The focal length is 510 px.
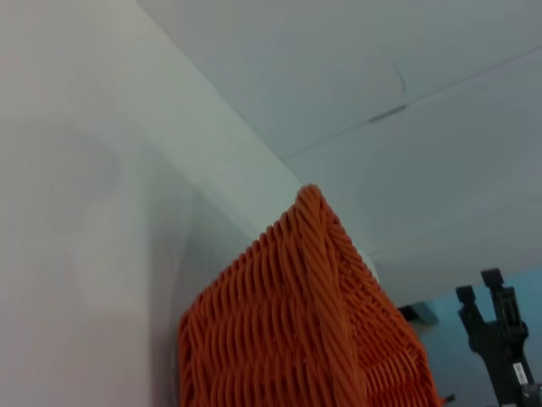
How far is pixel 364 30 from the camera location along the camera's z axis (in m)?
0.49

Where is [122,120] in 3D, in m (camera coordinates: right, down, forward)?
(-0.093, -0.055, 0.336)

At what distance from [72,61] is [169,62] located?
0.14 m

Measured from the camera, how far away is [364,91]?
0.56 m

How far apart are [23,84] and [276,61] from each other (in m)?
0.29

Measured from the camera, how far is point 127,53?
0.38 m

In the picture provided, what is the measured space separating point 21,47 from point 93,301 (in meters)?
0.14

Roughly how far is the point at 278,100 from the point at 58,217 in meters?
0.35

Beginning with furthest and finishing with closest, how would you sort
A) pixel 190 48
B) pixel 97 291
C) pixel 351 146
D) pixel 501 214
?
pixel 501 214 > pixel 351 146 > pixel 190 48 > pixel 97 291

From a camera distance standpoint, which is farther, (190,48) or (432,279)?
(432,279)

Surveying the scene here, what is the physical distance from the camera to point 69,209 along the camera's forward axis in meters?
0.26

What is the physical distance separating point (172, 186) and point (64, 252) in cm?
12.7

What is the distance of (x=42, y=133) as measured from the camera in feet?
0.86

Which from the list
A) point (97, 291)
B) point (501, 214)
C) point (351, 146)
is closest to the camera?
point (97, 291)

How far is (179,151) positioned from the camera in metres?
0.40

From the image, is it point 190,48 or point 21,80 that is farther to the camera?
point 190,48

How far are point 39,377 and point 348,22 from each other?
39.5 cm

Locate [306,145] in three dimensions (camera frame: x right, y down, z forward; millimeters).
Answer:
(50, -74, 635)

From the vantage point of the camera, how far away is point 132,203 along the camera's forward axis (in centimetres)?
31.0

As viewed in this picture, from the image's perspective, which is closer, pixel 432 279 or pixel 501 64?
pixel 501 64

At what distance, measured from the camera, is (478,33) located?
0.51 m

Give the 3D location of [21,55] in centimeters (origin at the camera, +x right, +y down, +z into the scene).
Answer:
(-12.6, -7.7, 26.9)

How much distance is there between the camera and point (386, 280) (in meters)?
1.10
